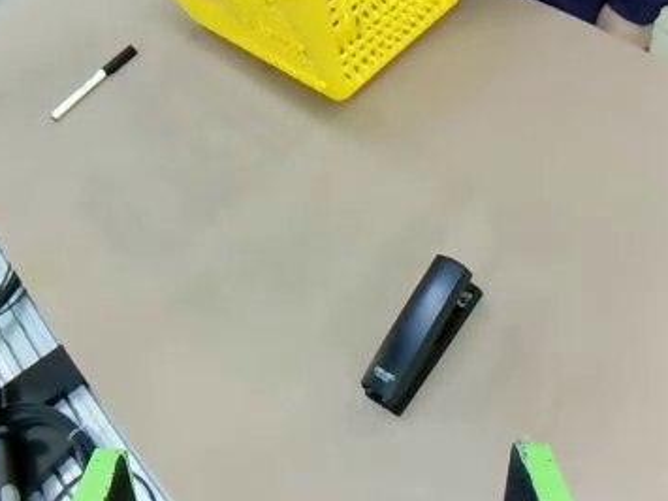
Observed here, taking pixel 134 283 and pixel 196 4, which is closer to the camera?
pixel 134 283

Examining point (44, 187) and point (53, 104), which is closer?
point (44, 187)

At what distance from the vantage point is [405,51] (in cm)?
69.2

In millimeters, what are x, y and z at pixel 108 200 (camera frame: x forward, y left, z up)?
(696, 239, 53)

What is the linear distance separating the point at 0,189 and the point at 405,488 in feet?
1.942

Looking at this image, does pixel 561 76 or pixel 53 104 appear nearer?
pixel 561 76

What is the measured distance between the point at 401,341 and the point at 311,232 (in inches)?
6.40

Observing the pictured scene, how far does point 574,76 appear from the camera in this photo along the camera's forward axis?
2.037ft

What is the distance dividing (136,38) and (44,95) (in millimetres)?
145

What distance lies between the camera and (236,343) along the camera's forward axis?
56.9 centimetres

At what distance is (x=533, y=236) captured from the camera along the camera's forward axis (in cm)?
54.9

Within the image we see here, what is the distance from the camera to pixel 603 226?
0.535m

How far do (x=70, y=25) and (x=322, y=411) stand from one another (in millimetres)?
707

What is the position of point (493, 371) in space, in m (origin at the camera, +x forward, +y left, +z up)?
(0.500, -0.121, -0.091)

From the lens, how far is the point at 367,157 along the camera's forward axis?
63.5 centimetres

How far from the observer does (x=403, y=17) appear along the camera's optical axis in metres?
0.645

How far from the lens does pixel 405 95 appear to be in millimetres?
662

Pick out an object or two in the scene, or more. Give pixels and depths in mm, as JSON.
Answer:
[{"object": "stapler", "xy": [422, 330], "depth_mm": 483}]
